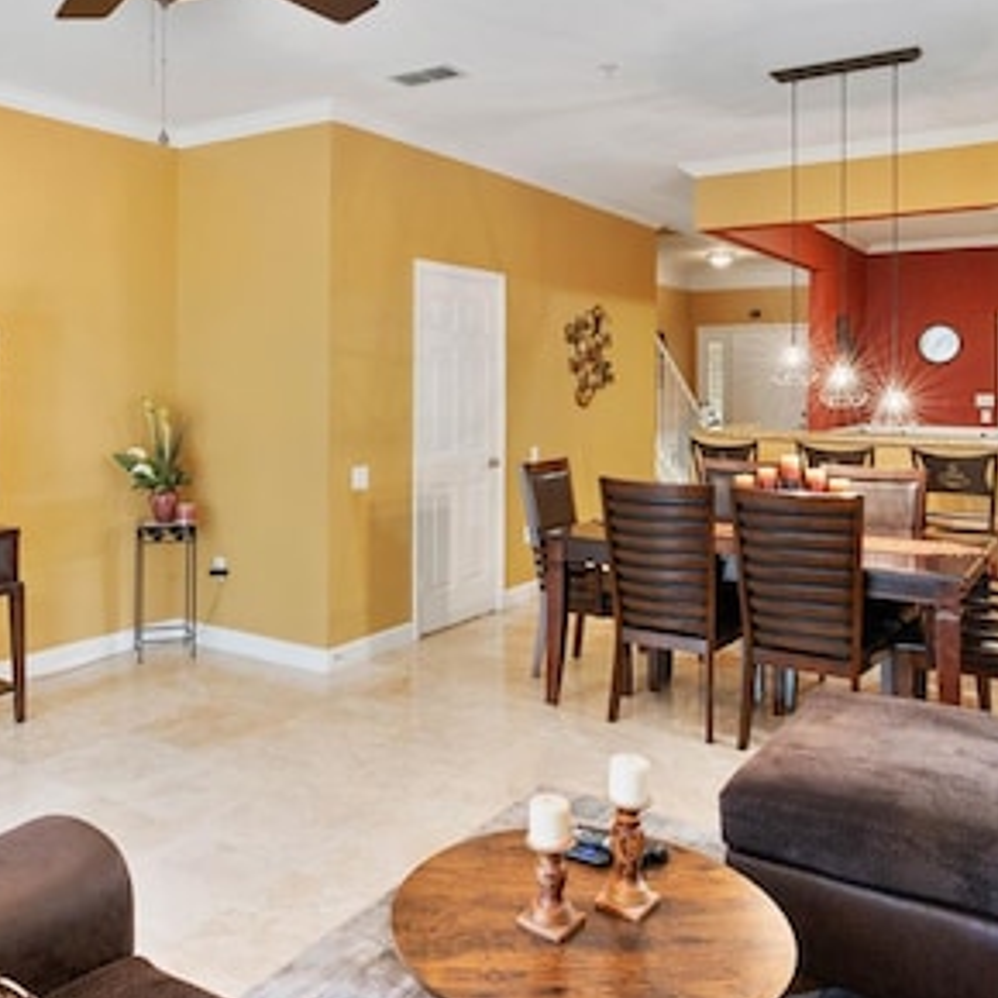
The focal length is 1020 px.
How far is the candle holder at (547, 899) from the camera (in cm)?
183.5
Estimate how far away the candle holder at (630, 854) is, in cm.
194.2
